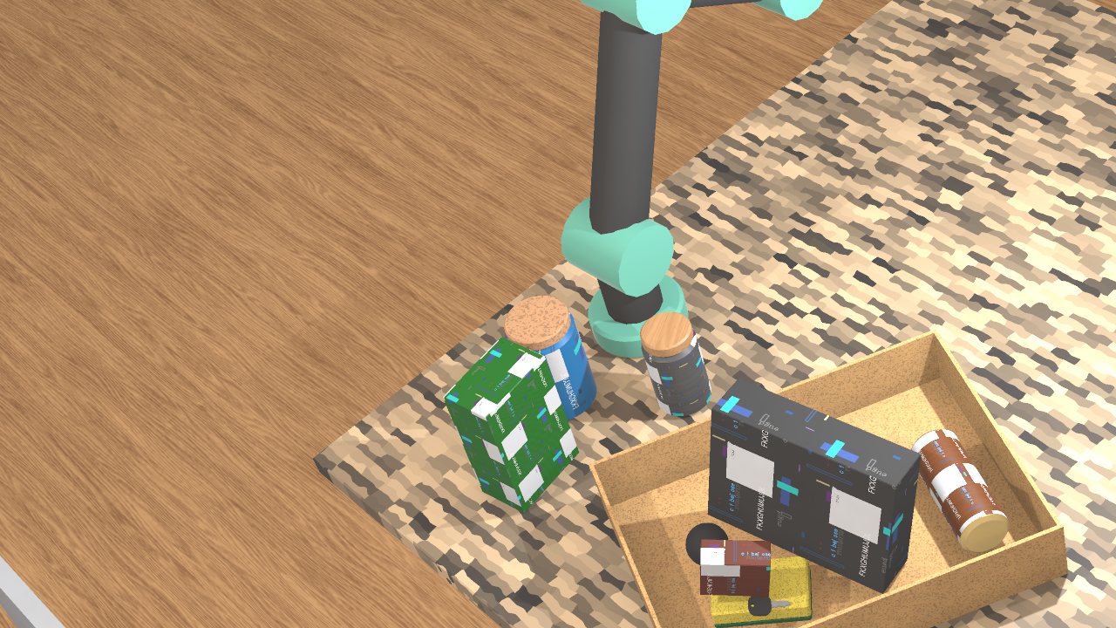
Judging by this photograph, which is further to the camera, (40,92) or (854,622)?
(40,92)

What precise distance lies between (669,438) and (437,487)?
29.3 cm

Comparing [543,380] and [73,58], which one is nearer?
[543,380]

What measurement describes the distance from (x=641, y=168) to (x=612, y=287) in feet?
0.513

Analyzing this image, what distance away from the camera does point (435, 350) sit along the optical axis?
3.451m

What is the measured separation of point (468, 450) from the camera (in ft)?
7.145

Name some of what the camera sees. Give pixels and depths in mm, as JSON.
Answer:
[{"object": "jar", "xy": [675, 364], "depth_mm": 2175}]

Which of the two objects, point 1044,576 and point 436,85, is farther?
point 436,85

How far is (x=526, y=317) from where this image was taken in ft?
7.271

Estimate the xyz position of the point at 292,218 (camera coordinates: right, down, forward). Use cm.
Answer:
(-50.6, -18.2, 379.8)

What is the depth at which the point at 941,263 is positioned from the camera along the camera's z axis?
7.578ft

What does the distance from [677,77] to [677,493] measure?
1.778 meters

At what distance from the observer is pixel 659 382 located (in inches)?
86.76

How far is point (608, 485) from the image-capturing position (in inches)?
84.58

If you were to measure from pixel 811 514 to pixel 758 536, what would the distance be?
0.086 metres

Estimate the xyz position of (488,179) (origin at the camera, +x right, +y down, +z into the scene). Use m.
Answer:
(-0.130, -0.253, 3.739)

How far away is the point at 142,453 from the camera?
3448 millimetres

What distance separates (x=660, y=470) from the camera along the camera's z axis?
7.075 feet
